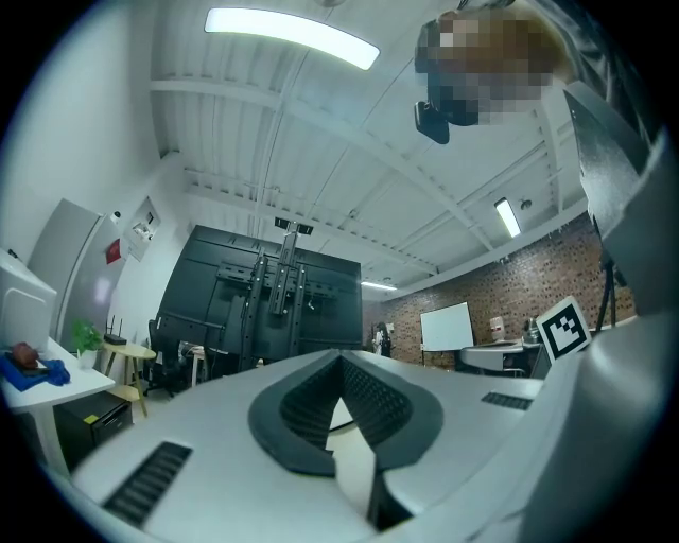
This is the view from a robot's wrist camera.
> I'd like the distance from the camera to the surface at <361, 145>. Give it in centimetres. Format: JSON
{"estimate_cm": 133}
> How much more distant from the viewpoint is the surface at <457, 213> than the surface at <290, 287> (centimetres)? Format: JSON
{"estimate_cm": 119}
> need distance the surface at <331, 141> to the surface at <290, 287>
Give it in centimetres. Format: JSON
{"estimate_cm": 163}
